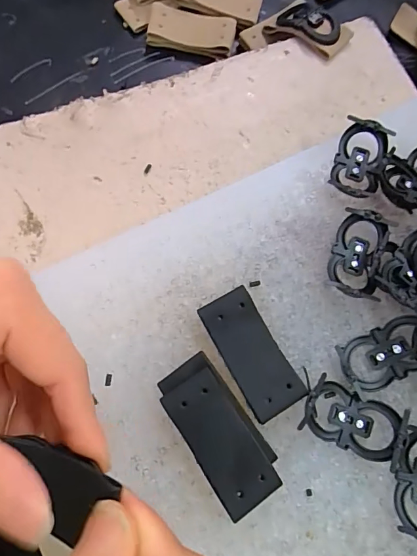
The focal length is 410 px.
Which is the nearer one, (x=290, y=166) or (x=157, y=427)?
(x=157, y=427)

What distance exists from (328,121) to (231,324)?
16.2 cm

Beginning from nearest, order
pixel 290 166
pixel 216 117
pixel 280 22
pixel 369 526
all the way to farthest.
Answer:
pixel 369 526
pixel 290 166
pixel 216 117
pixel 280 22

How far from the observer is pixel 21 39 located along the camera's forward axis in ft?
0.992

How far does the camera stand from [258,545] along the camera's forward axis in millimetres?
182

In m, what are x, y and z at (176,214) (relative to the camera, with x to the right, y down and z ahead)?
(-0.017, -0.035, 0.223)

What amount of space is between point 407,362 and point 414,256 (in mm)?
56

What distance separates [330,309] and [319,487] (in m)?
0.085

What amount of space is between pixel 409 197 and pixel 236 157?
4.10 inches

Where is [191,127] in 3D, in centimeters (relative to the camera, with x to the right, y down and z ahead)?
(-1.1, -9.7, 26.4)

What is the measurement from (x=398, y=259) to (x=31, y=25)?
1.012ft

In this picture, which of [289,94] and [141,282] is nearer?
[141,282]

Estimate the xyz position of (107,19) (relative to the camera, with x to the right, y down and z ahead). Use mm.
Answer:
(-77, -196, 310)

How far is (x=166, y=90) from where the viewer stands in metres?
0.270

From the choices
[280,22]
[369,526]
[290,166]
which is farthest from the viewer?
[280,22]

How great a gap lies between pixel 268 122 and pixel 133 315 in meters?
0.158

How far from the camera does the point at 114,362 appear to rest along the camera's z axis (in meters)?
0.198

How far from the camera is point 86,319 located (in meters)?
0.203

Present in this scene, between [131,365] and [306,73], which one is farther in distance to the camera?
[306,73]

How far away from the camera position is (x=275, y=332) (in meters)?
0.210

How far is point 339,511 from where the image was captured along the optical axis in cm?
18.8

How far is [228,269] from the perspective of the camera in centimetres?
21.6

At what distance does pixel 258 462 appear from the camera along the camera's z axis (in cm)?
17.9
